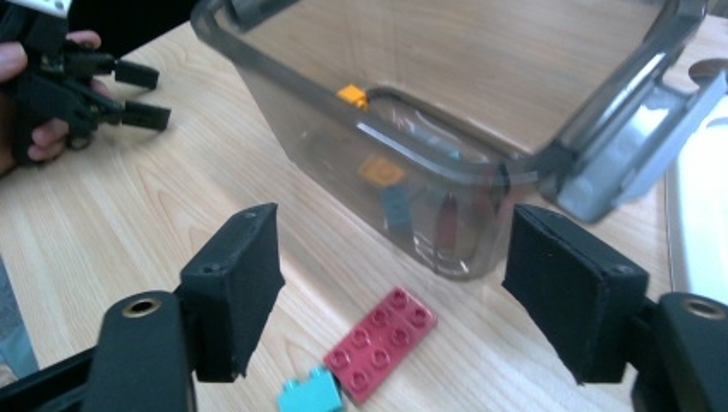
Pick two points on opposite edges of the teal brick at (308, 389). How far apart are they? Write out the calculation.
Physical size ~ 3.1 cm
Edges: (284, 389), (340, 389)
Size in pixels = 340 - 284 = 56 px
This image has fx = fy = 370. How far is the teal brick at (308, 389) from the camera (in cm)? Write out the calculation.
Distance from the camera = focal length * physical size / size in pixels = 370 * 3.1 / 56 = 20.5 cm
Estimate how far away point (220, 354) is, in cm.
6.8
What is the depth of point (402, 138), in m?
0.134
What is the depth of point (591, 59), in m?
0.214
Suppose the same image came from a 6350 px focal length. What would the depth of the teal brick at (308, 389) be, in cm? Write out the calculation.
Distance from the camera = focal length * physical size / size in pixels = 6350 * 3.1 / 56 = 351.5 cm
